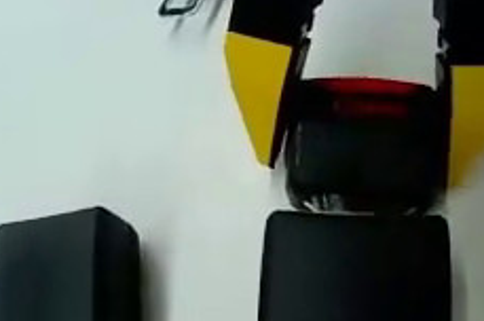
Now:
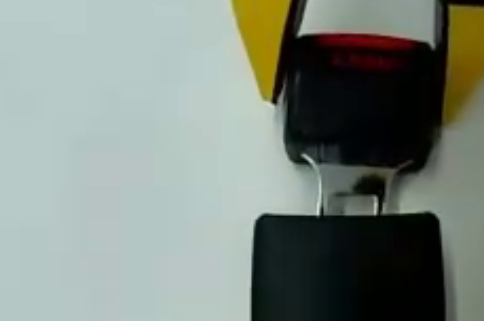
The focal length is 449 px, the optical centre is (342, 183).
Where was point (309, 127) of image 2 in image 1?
moved
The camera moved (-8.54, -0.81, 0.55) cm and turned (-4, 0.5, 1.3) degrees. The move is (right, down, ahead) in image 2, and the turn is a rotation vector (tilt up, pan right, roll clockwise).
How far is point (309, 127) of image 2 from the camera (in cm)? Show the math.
Match in image 1: it moved, so can't triangulate
Depth by eye ≈ 13.9 cm
